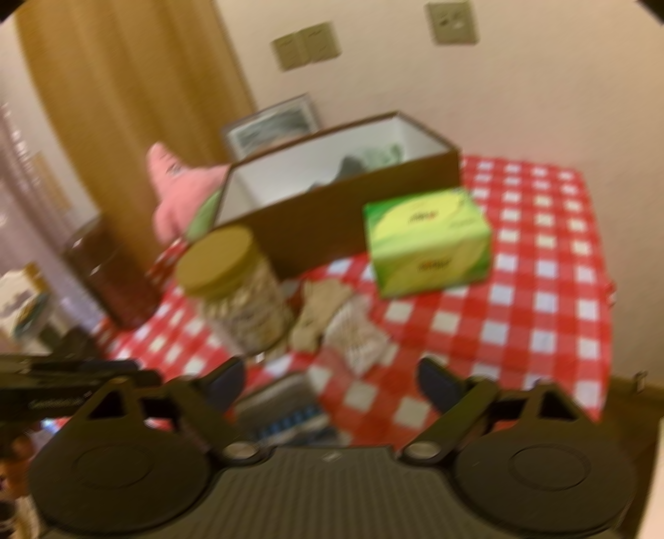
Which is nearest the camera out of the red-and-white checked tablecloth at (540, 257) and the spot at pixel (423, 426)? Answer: The spot at pixel (423, 426).
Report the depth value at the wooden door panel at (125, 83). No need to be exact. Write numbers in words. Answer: Forty-four centimetres.
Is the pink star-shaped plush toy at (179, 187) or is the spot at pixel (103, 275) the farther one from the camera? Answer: The pink star-shaped plush toy at (179, 187).
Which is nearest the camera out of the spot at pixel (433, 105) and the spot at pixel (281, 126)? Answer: The spot at pixel (433, 105).
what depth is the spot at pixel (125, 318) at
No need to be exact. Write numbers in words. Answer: Forty-five centimetres.
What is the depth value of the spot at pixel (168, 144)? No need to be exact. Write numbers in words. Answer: Fifty-eight centimetres.
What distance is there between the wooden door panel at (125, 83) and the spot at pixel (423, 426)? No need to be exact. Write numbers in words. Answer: Seventy-eight centimetres.
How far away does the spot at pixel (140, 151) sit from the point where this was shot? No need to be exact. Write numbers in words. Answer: Fifty-three centimetres.
